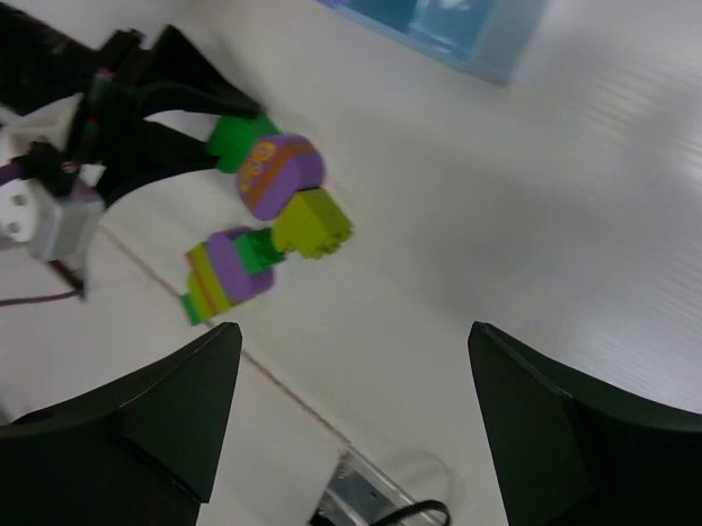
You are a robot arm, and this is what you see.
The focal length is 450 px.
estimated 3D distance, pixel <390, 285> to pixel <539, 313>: 10 cm
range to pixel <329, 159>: 33 cm
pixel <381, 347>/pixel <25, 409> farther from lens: pixel <25, 409>
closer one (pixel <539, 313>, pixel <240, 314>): pixel <539, 313>
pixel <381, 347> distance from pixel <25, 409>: 88 cm
